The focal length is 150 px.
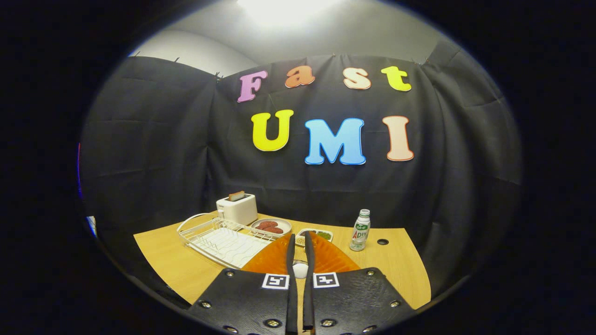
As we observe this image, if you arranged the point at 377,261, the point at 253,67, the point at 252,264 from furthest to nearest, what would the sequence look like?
1. the point at 253,67
2. the point at 377,261
3. the point at 252,264

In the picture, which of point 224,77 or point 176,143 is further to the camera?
point 224,77

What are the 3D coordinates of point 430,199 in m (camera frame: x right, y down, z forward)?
(0.760, 0.175, 0.651)

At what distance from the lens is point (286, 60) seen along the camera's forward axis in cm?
87.1

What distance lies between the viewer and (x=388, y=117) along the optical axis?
722 mm

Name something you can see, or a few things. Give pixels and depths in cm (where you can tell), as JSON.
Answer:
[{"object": "white toaster", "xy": [237, 208], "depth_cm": 66.4}, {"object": "orange plate", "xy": [326, 258]}, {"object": "small tray", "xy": [316, 235]}, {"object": "white wire dish rack", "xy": [219, 239]}, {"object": "bottle", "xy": [360, 230], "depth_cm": 48.3}]

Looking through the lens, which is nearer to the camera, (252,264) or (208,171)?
(252,264)

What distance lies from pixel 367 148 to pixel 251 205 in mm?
728

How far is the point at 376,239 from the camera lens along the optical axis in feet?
1.91

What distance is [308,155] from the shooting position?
880 millimetres

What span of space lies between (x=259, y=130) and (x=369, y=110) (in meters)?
0.71

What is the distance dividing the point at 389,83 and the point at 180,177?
1615mm

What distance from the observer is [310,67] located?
32.54 inches

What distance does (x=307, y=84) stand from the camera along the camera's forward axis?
84.7 cm

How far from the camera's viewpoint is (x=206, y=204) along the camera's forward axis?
3.491 feet

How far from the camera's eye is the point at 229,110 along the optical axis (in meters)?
1.02

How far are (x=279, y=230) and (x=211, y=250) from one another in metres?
0.34

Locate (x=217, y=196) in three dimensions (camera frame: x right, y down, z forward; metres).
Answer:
(-0.674, 0.205, 1.070)
